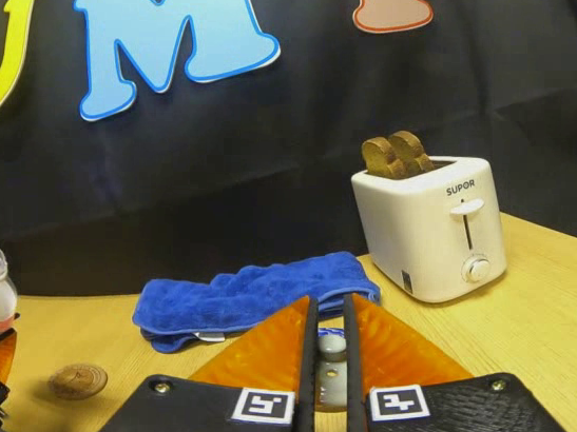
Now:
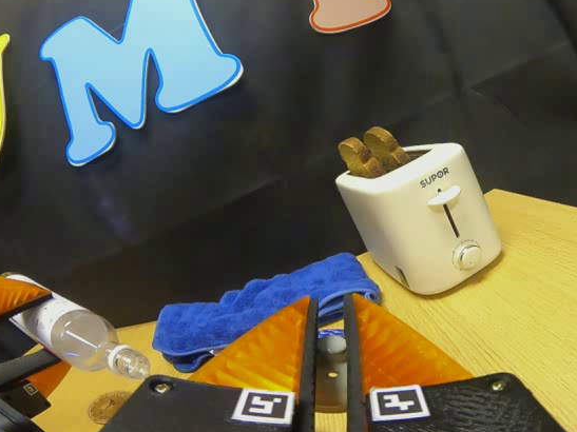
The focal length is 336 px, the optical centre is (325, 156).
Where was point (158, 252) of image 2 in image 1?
[154, 223]
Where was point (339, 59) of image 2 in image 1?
[373, 59]
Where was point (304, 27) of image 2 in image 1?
[346, 22]
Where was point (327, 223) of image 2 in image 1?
[333, 219]
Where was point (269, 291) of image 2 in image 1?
[266, 279]
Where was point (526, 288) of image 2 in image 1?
[527, 306]
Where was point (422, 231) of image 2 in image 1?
[438, 238]
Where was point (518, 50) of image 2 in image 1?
[547, 79]
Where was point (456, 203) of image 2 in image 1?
[475, 216]
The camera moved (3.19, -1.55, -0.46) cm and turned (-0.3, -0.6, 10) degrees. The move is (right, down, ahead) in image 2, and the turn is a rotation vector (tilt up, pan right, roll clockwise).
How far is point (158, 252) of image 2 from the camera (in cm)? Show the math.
Same point in image 1: (154, 223)
Lens distortion: too large to triangulate
Depth by eye ≈ 48.3 cm
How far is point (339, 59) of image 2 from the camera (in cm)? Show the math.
Same point in image 1: (373, 59)
Lens distortion: too large to triangulate
Depth by eye ≈ 53.1 cm
